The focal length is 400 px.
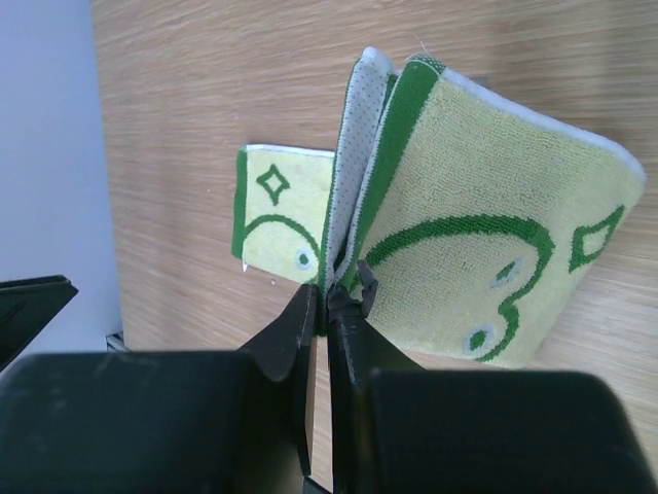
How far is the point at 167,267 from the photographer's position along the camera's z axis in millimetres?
561

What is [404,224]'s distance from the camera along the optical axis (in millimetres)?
171

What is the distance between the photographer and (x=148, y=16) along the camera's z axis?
48.9cm

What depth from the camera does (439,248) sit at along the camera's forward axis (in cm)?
18.3

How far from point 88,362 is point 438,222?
0.526ft

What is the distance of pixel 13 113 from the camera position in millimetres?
581

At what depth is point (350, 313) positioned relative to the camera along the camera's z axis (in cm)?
11.3

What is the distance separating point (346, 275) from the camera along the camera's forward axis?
14.8 centimetres

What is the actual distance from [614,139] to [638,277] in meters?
0.08

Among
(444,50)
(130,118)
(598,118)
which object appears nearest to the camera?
(598,118)

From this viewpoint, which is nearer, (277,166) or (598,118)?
(598,118)

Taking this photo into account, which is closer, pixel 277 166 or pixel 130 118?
pixel 277 166

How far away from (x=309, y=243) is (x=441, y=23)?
202 millimetres

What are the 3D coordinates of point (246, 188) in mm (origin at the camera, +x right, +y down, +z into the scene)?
(-87, -60, 416)

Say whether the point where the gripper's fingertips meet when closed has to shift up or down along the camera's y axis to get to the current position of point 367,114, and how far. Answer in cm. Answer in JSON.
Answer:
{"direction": "up", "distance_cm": 6.6}

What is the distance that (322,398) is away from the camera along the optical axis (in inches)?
15.79

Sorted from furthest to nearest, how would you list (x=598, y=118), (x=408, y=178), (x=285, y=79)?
(x=285, y=79)
(x=598, y=118)
(x=408, y=178)

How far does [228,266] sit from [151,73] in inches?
10.53

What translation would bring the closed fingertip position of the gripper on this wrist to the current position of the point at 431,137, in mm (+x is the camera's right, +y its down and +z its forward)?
(44, -62, 13)

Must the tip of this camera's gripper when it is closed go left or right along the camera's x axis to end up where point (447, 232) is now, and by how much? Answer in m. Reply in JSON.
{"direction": "right", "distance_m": 0.055}

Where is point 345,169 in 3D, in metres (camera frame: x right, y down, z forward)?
(0.006, -0.028, 0.146)

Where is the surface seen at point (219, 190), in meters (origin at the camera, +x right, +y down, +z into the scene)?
(-0.125, -0.063, 0.454)

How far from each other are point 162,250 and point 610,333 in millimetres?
519

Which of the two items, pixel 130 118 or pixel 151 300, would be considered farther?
pixel 151 300

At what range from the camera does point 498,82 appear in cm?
24.9

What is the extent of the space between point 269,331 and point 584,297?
0.22 metres

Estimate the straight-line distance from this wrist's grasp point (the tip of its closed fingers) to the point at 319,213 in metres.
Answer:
0.21
